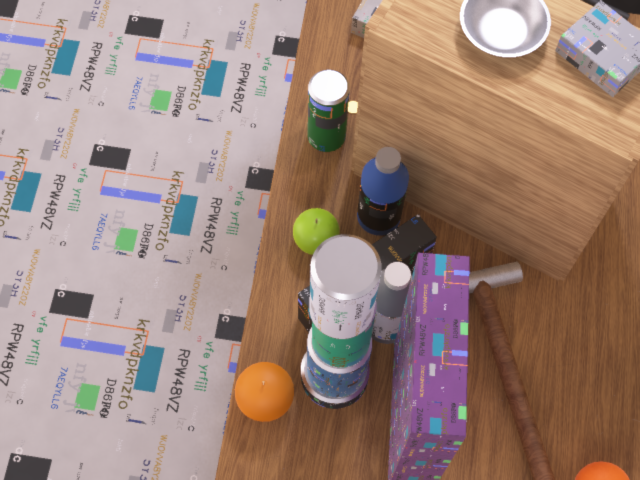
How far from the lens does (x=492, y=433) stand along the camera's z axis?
1.33 metres

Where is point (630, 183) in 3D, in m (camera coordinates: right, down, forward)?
(0.426, -0.077, 1.468)

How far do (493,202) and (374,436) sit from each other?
325mm

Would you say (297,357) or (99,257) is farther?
(99,257)

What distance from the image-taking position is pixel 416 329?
106.2 centimetres

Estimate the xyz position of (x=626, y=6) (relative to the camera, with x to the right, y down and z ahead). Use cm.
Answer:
(57.1, -43.5, 199.4)

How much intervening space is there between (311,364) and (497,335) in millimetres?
260

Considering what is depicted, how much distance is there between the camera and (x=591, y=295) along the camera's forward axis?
1.40 meters

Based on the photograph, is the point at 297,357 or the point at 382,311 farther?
the point at 297,357

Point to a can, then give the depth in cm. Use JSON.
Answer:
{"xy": [344, 285], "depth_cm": 98.3}

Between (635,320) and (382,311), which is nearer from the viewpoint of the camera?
(382,311)

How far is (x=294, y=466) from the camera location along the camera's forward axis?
1.30 metres

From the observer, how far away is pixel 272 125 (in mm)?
2443

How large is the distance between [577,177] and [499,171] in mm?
107

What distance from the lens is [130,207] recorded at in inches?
92.68

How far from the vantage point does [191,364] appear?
7.263 feet

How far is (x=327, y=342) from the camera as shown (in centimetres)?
113.3

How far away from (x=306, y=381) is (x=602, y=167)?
440mm
